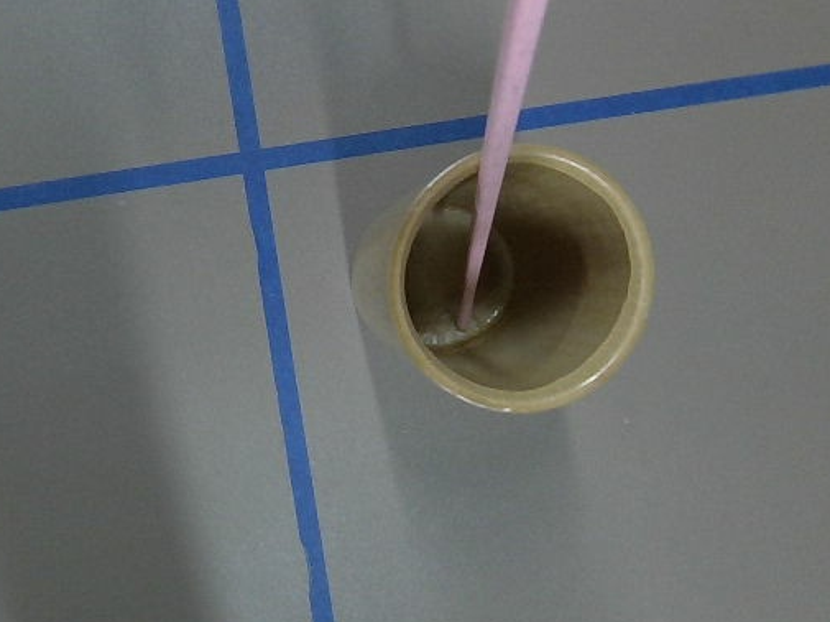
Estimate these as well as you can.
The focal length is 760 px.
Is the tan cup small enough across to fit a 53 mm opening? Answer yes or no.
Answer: No
